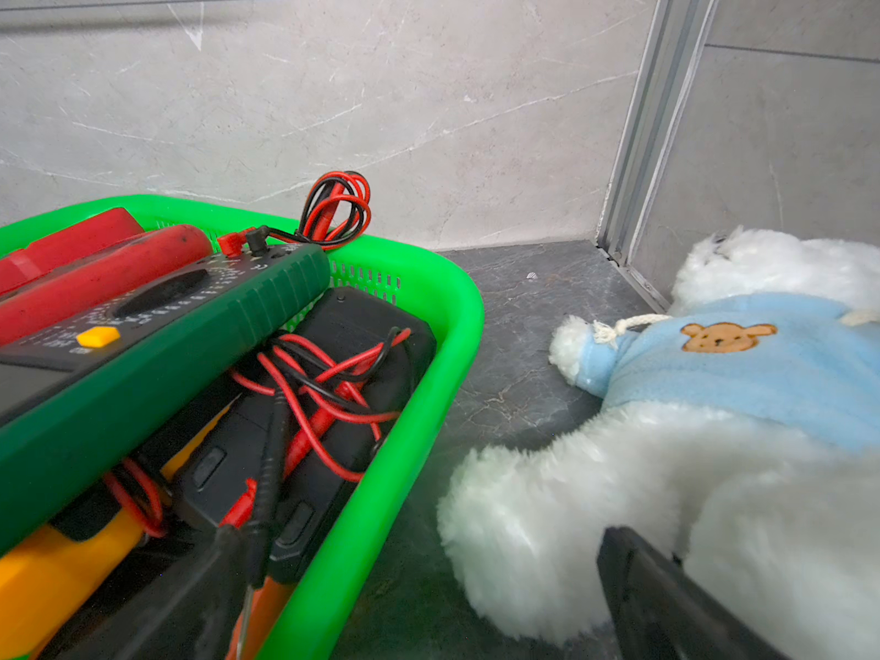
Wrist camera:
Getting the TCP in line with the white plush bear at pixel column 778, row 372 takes 15 cm right and 0 cm up.
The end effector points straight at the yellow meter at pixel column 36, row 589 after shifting 12 cm left and 3 cm down.
